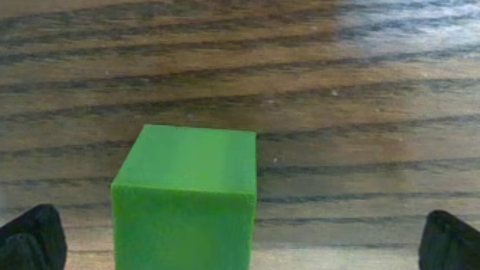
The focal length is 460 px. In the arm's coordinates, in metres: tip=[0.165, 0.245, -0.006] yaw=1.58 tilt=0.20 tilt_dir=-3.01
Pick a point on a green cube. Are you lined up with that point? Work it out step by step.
Green cube: at (183, 232)
Where the gripper would land: (240, 233)
Gap right in the image ~ -0.011 m
Gap up in the image ~ 0.008 m
Image right, in the arm's axes = (cos(yaw), sin(yaw)) = (cos(1.58), sin(1.58)) = (-0.009, 1.000)
Image up, in the arm's axes = (-sin(yaw), cos(yaw)) = (-1.000, -0.009)
Move = gap right * image right + gap up * image up = -0.011 * (-0.009, 1.000) + 0.008 * (-1.000, -0.009) = (-0.008, -0.011) m
Goal = tip + move = (0.165, 0.245) + (-0.008, -0.011) = (0.157, 0.234) m
Distance to move = sqrt((-0.008)**2 + (-0.011)**2) = 0.014 m
Lined up (within 0.02 m)? 0.014 < 0.02, so yes
